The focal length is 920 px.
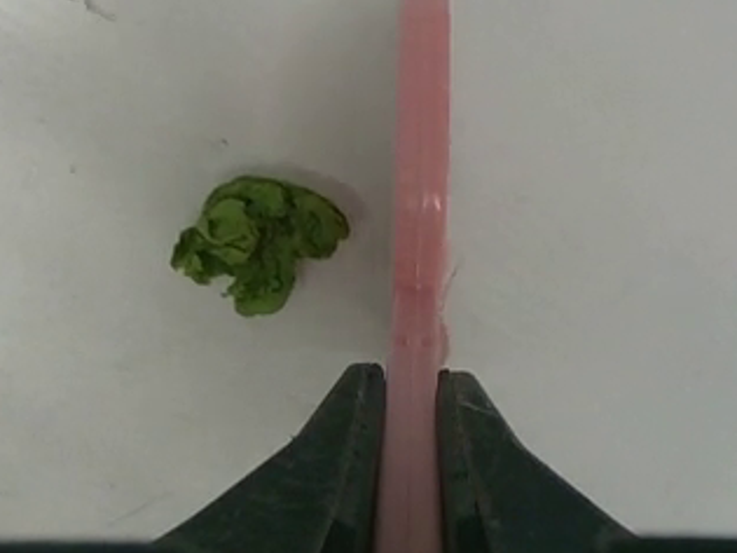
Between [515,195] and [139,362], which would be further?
[515,195]

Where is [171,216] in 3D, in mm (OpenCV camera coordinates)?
(-54, -17, 260)

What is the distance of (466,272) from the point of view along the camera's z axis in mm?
290

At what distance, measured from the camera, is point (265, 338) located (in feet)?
0.906

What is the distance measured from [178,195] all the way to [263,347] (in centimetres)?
5.2

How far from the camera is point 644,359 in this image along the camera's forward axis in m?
0.317

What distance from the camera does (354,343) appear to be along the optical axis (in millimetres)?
285

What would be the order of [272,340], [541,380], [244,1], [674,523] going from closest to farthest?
1. [244,1]
2. [272,340]
3. [541,380]
4. [674,523]

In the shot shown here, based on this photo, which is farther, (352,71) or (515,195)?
(515,195)

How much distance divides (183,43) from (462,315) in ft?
0.384

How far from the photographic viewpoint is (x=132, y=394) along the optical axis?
0.269 m

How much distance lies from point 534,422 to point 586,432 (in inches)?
0.84

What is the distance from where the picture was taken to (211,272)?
0.850ft

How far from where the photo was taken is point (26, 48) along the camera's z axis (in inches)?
9.40

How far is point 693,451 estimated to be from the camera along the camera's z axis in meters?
0.333

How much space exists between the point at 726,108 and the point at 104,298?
207mm

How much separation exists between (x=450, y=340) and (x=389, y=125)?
7.1 centimetres

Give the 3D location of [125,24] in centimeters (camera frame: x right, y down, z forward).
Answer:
(-6.3, -6.6, 24.4)

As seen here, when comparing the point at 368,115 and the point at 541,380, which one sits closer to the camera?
the point at 368,115

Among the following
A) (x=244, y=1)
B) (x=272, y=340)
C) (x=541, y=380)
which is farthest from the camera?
(x=541, y=380)

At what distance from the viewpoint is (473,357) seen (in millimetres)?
297

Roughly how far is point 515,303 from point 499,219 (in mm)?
29

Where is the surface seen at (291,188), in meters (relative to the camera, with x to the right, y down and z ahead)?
(-0.021, -0.024, 0.256)
